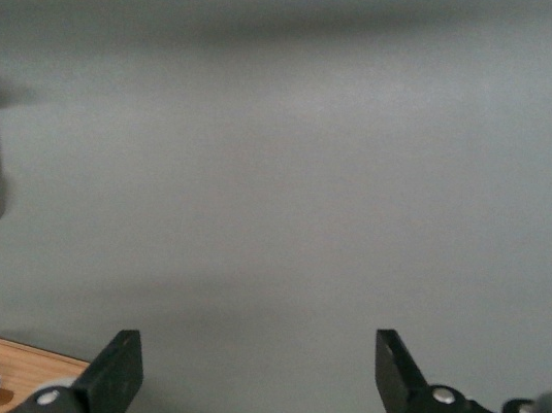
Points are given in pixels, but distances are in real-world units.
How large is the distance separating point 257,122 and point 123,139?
0.660 feet

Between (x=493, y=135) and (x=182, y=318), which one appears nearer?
(x=493, y=135)

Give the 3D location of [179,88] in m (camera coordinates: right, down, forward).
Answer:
(-0.142, -0.174, 0.597)

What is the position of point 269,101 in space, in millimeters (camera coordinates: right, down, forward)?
(-9, -155, 599)

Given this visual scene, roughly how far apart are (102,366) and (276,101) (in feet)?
1.710

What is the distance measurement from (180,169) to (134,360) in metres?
0.499

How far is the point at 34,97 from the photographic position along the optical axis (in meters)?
0.604

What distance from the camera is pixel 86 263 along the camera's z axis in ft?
2.108

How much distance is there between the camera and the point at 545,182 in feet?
2.009

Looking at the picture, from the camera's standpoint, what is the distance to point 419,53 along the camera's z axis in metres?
0.582

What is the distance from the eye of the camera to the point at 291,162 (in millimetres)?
612

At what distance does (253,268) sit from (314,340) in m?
0.153

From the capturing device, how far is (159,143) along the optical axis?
611 millimetres

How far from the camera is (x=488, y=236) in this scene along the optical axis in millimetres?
625

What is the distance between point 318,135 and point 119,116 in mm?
295

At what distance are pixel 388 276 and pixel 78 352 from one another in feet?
1.652

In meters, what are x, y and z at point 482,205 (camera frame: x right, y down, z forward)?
(0.311, -0.002, 0.617)

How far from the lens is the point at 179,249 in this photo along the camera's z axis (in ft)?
2.087

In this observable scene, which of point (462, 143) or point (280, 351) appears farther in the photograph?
point (280, 351)

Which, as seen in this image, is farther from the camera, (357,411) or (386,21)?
(357,411)

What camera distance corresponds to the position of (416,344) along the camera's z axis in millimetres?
661
